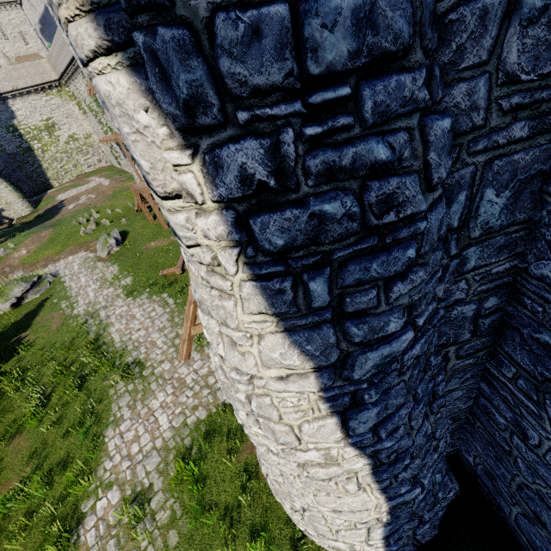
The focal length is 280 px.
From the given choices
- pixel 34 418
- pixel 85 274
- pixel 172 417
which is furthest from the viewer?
pixel 85 274

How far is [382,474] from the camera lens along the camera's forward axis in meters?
3.73

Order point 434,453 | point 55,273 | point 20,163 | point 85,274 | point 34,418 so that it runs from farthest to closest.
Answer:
point 20,163, point 55,273, point 85,274, point 34,418, point 434,453

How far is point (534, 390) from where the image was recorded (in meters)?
3.39

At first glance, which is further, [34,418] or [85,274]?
[85,274]

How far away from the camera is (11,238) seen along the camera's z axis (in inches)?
1078

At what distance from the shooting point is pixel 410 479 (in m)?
4.23

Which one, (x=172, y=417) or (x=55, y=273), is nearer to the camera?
(x=172, y=417)

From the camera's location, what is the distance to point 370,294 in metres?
2.22

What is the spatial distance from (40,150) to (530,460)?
61054 mm

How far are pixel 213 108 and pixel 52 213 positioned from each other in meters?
43.1

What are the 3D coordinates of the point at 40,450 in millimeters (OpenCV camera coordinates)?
(-7544, 5634, 8859)

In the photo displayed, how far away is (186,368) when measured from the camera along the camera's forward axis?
9.99 meters

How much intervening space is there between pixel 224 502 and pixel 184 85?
815cm

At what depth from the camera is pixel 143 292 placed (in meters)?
14.9

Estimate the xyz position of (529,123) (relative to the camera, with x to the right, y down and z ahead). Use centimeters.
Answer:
(197, -118, 213)

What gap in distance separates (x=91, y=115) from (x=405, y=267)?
5520 centimetres

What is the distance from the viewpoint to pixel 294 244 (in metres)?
1.90

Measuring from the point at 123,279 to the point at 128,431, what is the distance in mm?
10298

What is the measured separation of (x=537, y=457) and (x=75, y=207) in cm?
4325

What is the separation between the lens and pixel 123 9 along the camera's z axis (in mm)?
1305

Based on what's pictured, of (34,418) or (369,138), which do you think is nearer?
(369,138)

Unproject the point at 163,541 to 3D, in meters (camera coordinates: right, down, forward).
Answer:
(-2.54, 6.00, 6.22)
